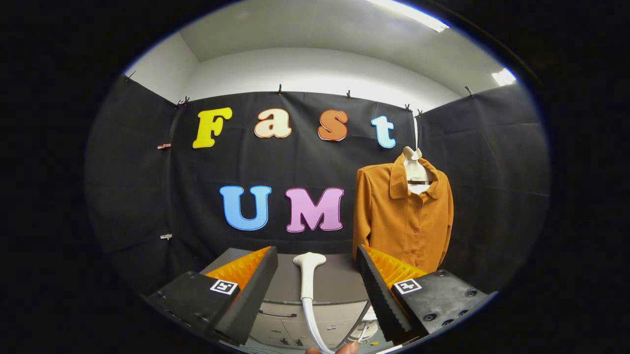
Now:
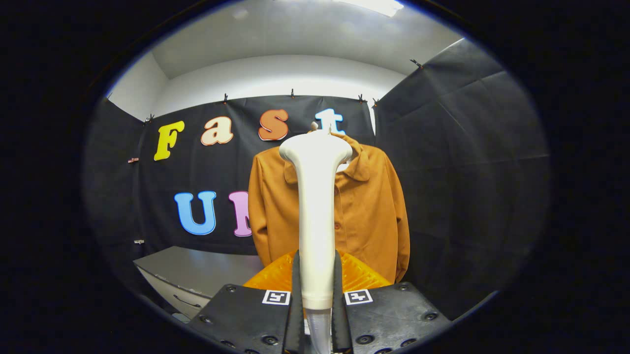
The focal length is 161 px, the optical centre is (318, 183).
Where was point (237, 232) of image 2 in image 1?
[289, 228]
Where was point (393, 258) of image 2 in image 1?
[439, 254]
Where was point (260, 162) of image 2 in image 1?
[368, 178]
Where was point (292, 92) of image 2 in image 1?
[348, 94]
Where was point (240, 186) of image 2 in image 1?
[298, 182]
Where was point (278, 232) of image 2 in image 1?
[379, 237]
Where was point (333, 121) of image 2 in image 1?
[386, 128]
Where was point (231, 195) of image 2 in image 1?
[288, 192]
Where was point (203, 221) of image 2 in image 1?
[253, 216]
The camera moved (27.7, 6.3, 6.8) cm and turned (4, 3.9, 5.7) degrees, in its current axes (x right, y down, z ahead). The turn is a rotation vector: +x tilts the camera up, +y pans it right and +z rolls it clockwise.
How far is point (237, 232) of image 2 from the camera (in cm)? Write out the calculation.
Same point in image 1: (289, 228)
Lens distortion: too large to triangulate
Estimated depth ≈ 82.8 cm
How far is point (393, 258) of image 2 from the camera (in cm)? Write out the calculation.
Same point in image 1: (439, 254)
Lens distortion: too large to triangulate
Estimated depth ≈ 41.2 cm
